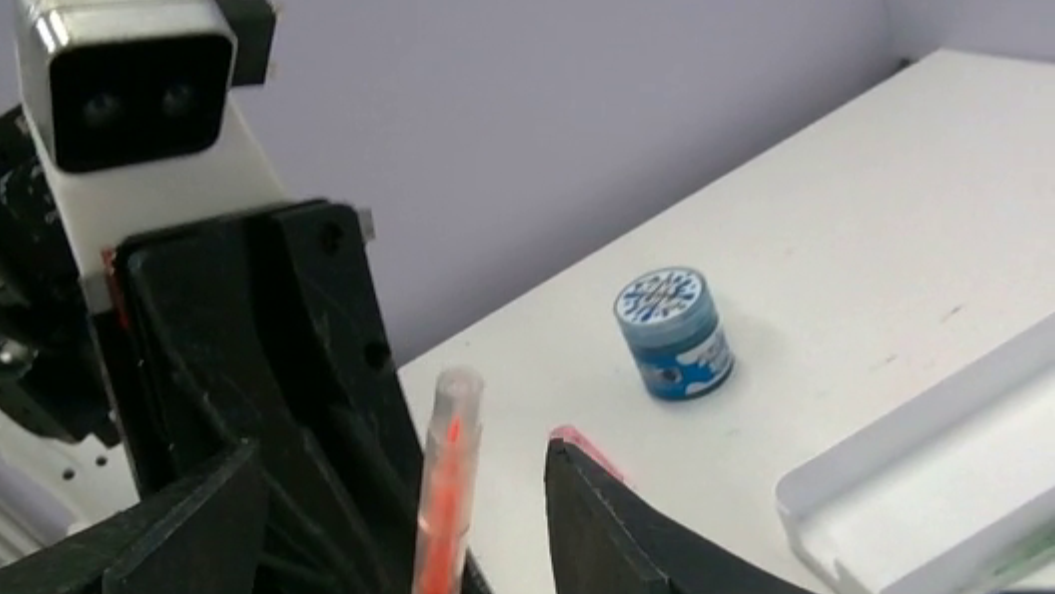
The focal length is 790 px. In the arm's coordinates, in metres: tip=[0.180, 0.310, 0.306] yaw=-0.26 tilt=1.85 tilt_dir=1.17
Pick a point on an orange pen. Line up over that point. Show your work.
Orange pen: at (452, 439)
Going straight down, the gripper lands at: (480, 577)
Error right in the picture: about 0.013 m, ignoring height (the point only appears left of the landing spot because of the viewpoint)
Error up in the picture: about -0.007 m, ignoring height (the point only appears above the landing spot because of the viewpoint)
Picture right, in the arm's axes = (cos(yaw), sin(yaw)) = (cos(-0.26), sin(-0.26)) = (0.966, -0.257)
Picture up, in the arm's axes = (-sin(yaw), cos(yaw)) = (0.257, 0.966)
Move = error right * picture right + error up * picture up = 0.013 * (0.966, -0.257) + (-0.007) * (0.257, 0.966) = (0.011, -0.010) m
Goal = tip + move = (0.180, 0.310) + (0.011, -0.010) = (0.191, 0.300) m
Length of the move = sqrt(0.011^2 + (-0.010)^2) = 0.015 m
Lined up before moving (within 0.02 m)? 0.015 < 0.02, so yes
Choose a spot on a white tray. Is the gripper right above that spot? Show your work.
White tray: at (924, 515)
Going straight down, the gripper lands at: (480, 577)
Error right in the picture: about 0.149 m
Error up in the picture: about 0.179 m
Picture right, in the arm's axes = (cos(yaw), sin(yaw)) = (cos(-0.26), sin(-0.26)) = (0.966, -0.257)
Picture up, in the arm's axes = (-sin(yaw), cos(yaw)) = (0.257, 0.966)
Move = error right * picture right + error up * picture up = 0.149 * (0.966, -0.257) + 0.179 * (0.257, 0.966) = (0.190, 0.135) m
Goal = tip + move = (0.180, 0.310) + (0.190, 0.135) = (0.370, 0.445) m
Length of the move = sqrt(0.190^2 + 0.135^2) = 0.233 m
Lined up (within 0.02 m)? 0.233 >= 0.02, so no
